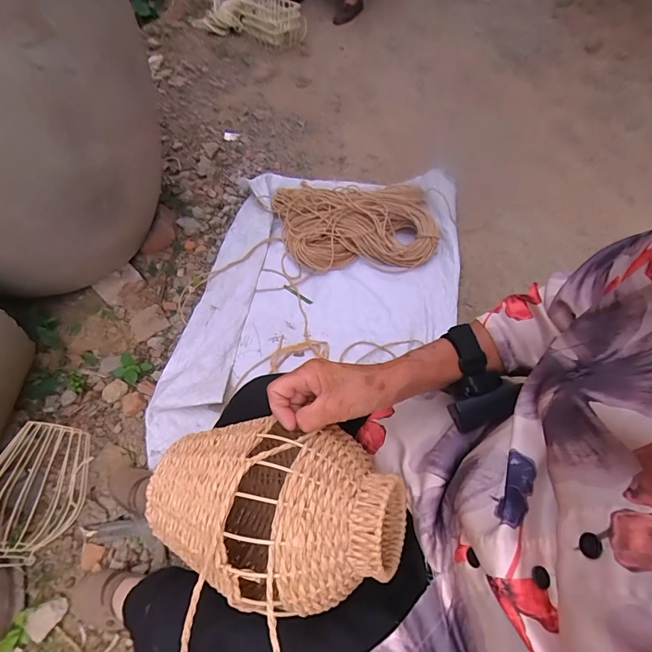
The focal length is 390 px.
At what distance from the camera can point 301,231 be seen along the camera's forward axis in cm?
119.9

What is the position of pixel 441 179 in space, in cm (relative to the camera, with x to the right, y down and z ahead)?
(37.4, -47.3, 125.7)

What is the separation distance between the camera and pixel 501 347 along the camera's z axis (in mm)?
383

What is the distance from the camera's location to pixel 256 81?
6.569 feet

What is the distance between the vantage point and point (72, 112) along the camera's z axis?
73.8 centimetres

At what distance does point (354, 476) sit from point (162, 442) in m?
0.688

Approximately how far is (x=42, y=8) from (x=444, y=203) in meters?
1.045

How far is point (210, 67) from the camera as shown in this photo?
6.783 feet

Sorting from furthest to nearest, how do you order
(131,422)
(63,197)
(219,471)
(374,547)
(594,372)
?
(131,422) → (63,197) → (219,471) → (374,547) → (594,372)

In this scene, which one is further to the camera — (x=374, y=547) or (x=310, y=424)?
(x=310, y=424)

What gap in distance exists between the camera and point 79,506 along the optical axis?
833 millimetres

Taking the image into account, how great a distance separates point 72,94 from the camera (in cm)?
72.7

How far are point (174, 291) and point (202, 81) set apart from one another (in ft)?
4.566

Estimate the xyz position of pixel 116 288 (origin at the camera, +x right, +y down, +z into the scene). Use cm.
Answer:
(-59.9, -10.6, 111.1)

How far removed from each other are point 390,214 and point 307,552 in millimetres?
1058

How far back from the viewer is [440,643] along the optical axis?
297 mm

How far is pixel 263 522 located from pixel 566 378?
38.1cm

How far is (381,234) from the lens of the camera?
1.185 m

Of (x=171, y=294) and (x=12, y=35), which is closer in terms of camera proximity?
(x=12, y=35)

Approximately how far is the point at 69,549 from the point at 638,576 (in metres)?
0.995

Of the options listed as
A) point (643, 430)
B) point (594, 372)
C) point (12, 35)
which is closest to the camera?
point (643, 430)

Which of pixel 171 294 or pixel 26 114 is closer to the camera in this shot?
pixel 26 114

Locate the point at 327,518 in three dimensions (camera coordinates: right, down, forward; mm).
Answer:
(2, 157, 317)
